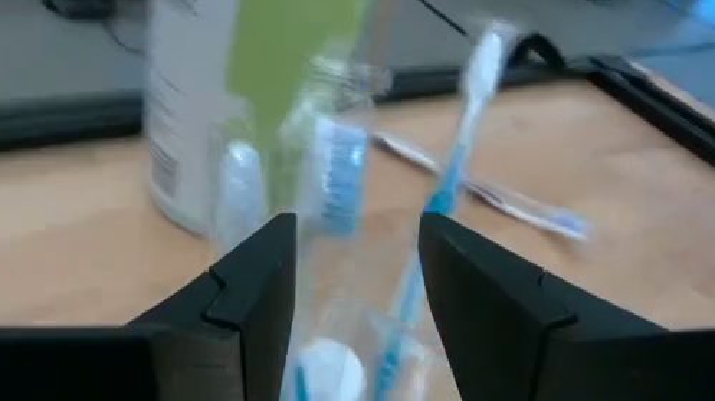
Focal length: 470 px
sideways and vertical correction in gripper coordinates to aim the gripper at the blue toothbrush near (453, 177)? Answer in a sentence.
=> It's 5.6cm to the right and 3.3cm down in the gripper's frame.
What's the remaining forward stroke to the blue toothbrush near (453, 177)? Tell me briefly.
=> Estimated 10.5cm.
